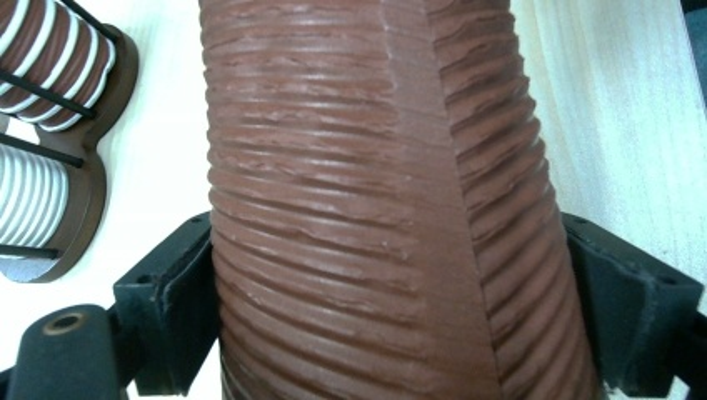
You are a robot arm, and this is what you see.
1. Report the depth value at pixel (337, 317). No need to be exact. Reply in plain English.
From the viewpoint of this photo, pixel (337, 317) is 0.05 meters away.
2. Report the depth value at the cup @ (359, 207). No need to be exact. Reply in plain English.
From the viewpoint of this photo, the cup @ (359, 207) is 0.05 meters away.
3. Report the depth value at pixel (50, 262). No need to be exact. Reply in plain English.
From the viewpoint of this photo, pixel (50, 262) is 0.24 meters away.
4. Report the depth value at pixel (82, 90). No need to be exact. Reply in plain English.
From the viewpoint of this photo, pixel (82, 90) is 0.25 meters away.
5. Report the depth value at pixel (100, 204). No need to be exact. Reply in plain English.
From the viewpoint of this photo, pixel (100, 204) is 0.25 meters away.
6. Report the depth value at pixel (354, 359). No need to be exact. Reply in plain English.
From the viewpoint of this photo, pixel (354, 359) is 0.05 meters away.
